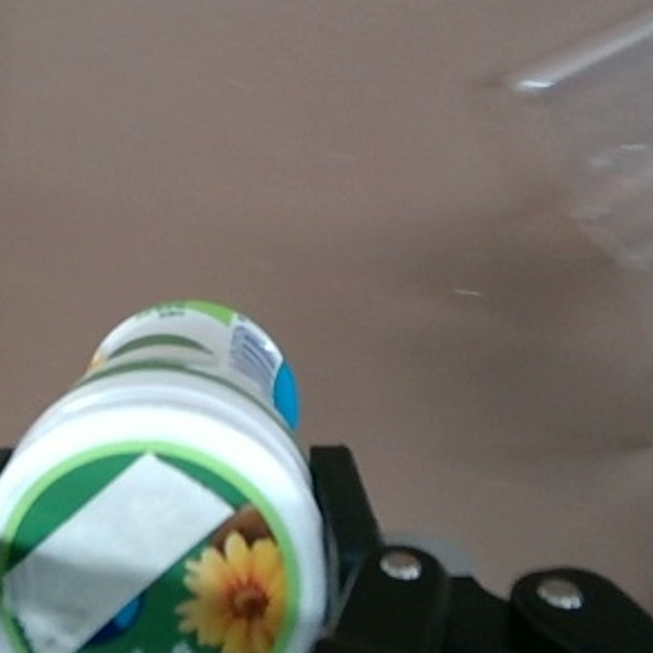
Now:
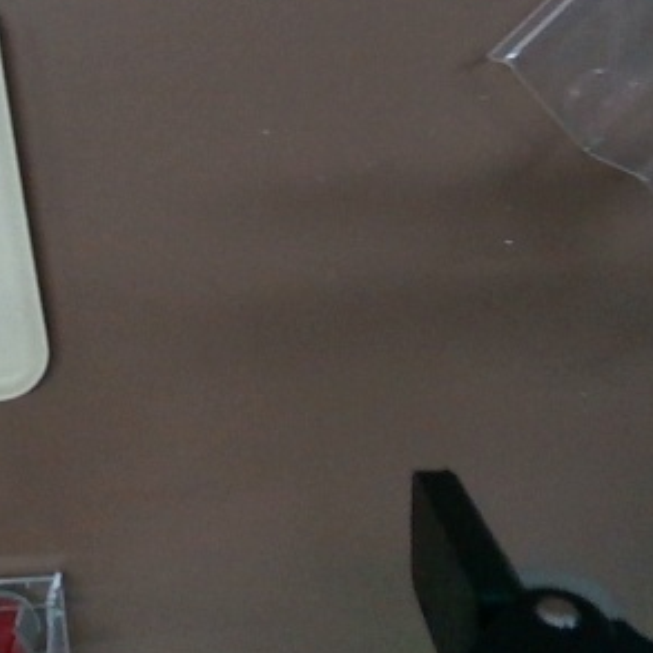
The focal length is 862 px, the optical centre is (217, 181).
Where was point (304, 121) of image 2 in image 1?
[287, 86]
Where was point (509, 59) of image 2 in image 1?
[531, 87]
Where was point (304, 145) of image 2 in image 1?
[278, 113]
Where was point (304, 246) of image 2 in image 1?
[245, 221]
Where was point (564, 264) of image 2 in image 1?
[521, 334]
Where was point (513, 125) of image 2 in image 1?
[514, 165]
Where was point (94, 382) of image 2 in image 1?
out of view
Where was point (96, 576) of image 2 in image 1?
out of view
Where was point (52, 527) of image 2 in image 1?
out of view
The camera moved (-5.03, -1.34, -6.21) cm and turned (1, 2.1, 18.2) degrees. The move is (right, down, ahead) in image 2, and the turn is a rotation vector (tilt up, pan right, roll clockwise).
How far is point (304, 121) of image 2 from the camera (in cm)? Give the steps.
In image 1: (287, 86)
Lens distortion: small
With the camera's turn undone = (287, 86) rotated by (-1, -2.1, -18.2) degrees = (225, 89)
Shift in x = 225 − 304 = -79 px
Pixels from centre = 225 − 217 = 8 px
Depth = (focal length × move right − pixels from centre × move ahead) / shift = (862 × (-5.03) − 8 × (-6.21)) / (-79) = (-4335.86 − (-49.68)) / (-79) = -4286.18 / (-79) = 54.3 cm
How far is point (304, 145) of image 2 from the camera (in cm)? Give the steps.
In image 1: (278, 113)
Lens distortion: small
With the camera's turn undone = (278, 113) rotated by (-1, -2.1, -18.2) degrees = (225, 117)
Shift in x = 225 − 304 = -79 px
Pixels from centre = 225 − 217 = 8 px
Depth = (focal length × move right − pixels from centre × move ahead) / shift = (862 × (-5.03) − 8 × (-6.21)) / (-79) = (-4335.86 − (-49.68)) / (-79) = -4286.18 / (-79) = 54.3 cm
